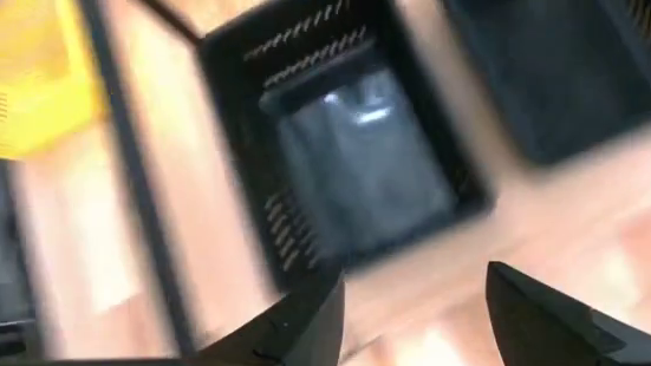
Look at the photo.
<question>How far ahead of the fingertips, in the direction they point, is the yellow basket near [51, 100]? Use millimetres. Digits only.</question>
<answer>233</answer>
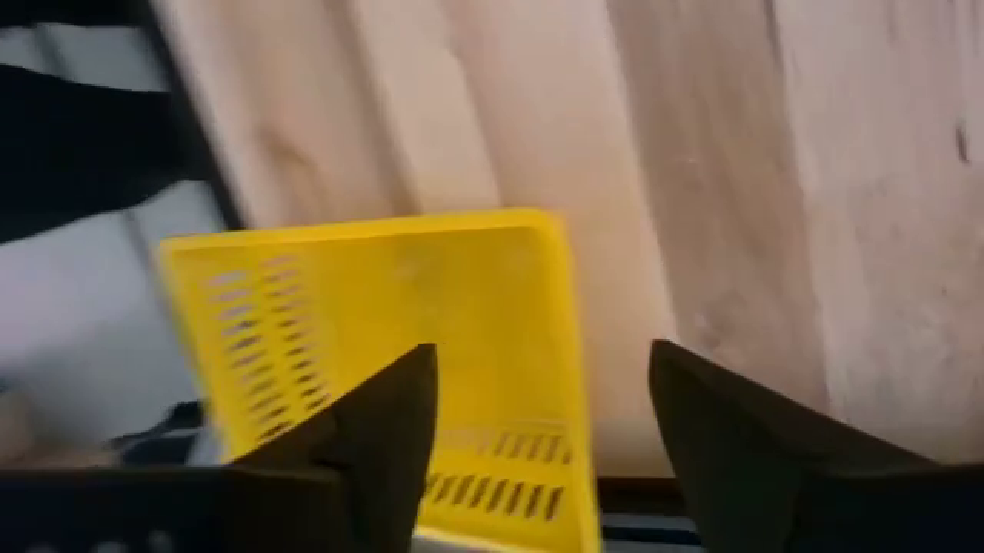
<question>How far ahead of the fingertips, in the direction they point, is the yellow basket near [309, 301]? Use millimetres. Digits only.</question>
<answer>122</answer>
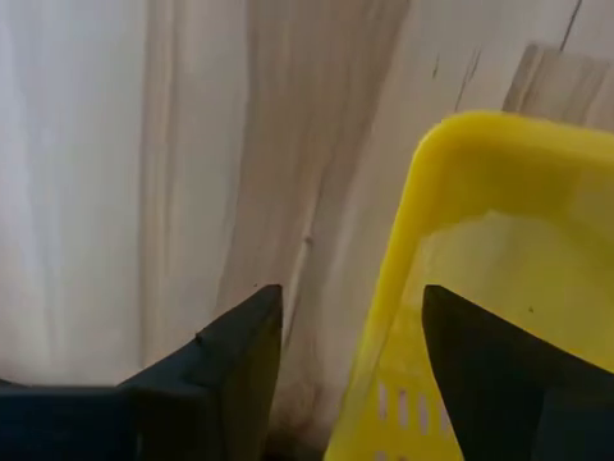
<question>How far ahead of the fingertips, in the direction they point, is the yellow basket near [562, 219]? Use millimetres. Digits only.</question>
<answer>23</answer>
